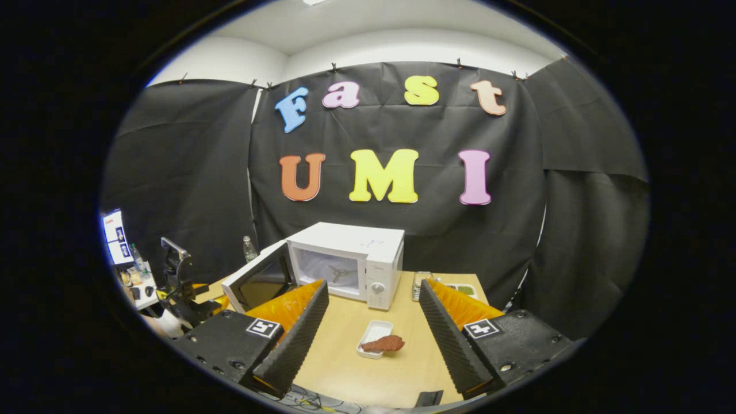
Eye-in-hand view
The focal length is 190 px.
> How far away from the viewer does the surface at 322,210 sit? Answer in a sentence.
The estimated depth of the surface at 322,210 from the camera is 1.059 m.
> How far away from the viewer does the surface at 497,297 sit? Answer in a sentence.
The estimated depth of the surface at 497,297 from the camera is 0.822 m.
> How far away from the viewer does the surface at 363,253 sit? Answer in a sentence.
The estimated depth of the surface at 363,253 from the camera is 0.558 m.
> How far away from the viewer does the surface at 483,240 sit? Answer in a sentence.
The estimated depth of the surface at 483,240 from the camera is 0.819 m.
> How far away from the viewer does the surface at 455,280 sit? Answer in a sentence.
The estimated depth of the surface at 455,280 from the camera is 0.730 m.
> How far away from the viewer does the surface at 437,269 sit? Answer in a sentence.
The estimated depth of the surface at 437,269 from the camera is 0.923 m.
